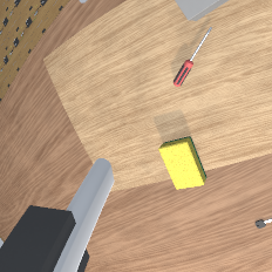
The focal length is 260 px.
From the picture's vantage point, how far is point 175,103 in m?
0.444

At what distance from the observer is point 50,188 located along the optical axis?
725 millimetres

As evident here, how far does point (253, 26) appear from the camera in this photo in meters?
0.333

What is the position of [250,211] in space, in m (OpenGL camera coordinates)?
(0.217, -0.152, -0.463)

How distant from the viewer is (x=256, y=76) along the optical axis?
1.186ft

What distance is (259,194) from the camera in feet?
1.437

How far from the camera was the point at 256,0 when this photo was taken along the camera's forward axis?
12.44 inches

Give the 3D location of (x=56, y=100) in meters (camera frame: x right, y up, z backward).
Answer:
(-0.181, 0.077, -0.574)

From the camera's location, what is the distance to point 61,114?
58.4 centimetres

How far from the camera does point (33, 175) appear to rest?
74.4cm

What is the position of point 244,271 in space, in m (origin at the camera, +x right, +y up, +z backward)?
(0.244, -0.335, -0.539)

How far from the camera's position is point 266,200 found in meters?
0.437
